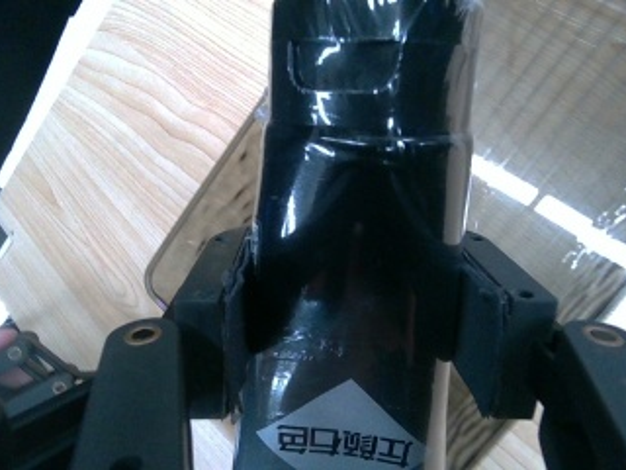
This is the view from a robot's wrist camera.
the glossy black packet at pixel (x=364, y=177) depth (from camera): 73 mm
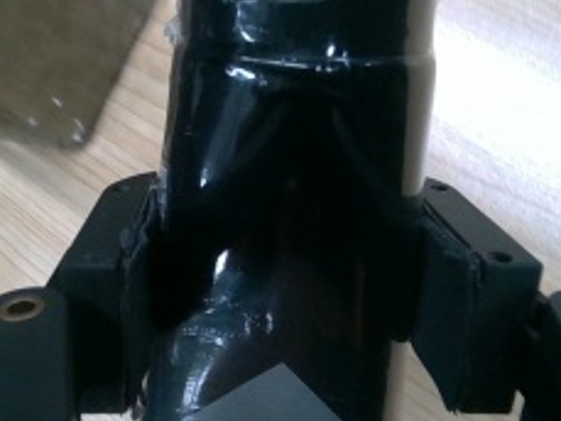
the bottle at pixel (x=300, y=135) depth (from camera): 72 mm
